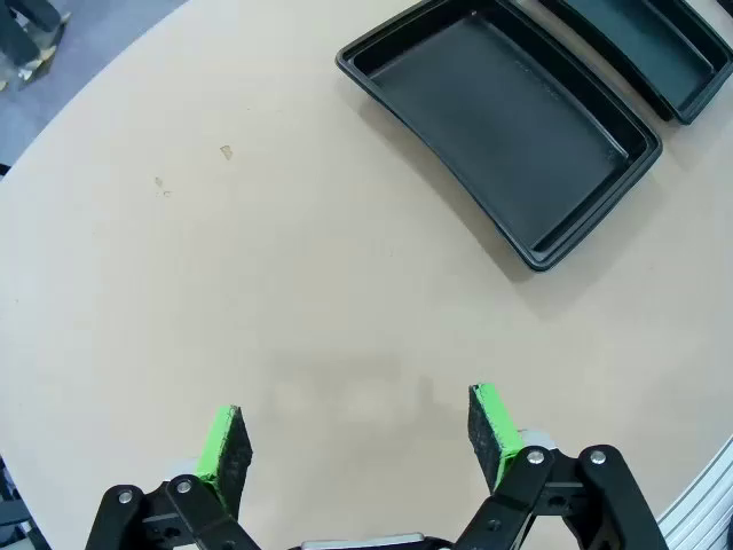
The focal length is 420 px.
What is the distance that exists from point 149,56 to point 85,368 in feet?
0.904

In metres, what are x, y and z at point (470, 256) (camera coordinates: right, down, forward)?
(0.066, -0.015, 0.253)

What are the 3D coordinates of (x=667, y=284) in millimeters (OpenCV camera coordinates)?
(213, 3, 237)

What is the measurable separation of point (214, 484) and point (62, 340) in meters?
0.268

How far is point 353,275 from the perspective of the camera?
257 millimetres

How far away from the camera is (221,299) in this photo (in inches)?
10.34

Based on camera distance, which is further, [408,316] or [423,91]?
[423,91]

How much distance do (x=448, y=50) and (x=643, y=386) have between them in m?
0.278

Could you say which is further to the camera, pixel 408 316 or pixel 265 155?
pixel 265 155

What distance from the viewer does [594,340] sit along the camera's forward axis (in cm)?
23.8

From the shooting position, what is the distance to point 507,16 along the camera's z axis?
25.5 cm

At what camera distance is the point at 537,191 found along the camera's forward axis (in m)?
0.254

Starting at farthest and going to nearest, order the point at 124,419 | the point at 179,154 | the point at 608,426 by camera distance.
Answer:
the point at 179,154, the point at 124,419, the point at 608,426

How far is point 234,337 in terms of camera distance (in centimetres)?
25.8

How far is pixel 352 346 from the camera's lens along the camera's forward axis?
9.88 inches

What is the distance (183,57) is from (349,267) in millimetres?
239

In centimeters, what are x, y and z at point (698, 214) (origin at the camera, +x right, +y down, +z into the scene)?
(25.6, -5.0, 24.1)

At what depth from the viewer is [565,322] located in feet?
0.792

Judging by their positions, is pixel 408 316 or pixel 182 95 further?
pixel 182 95

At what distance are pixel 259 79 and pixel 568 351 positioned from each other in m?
0.294

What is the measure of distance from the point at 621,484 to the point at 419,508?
18.2 centimetres

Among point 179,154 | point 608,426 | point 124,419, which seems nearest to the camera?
point 608,426

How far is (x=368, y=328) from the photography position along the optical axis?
252mm
